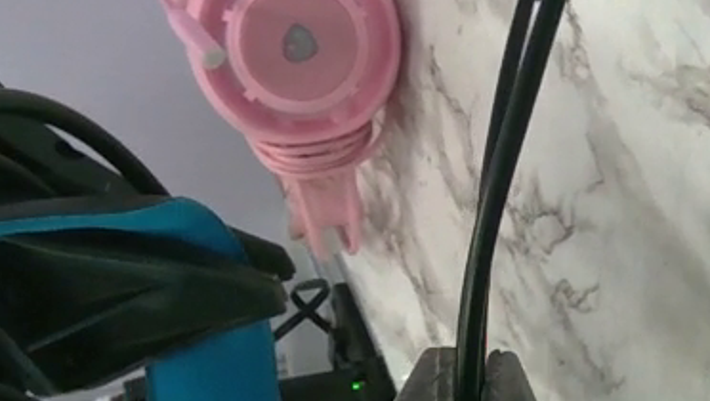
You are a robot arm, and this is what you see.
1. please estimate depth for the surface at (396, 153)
46.9 centimeters.
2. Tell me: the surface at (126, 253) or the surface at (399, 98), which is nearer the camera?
The surface at (126, 253).
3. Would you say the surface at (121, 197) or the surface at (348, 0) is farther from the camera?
The surface at (348, 0).
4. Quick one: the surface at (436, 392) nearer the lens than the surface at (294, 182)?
Yes.
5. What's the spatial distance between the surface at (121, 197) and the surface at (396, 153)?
21.7 centimeters.
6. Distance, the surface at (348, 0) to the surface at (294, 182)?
9.8 centimeters.
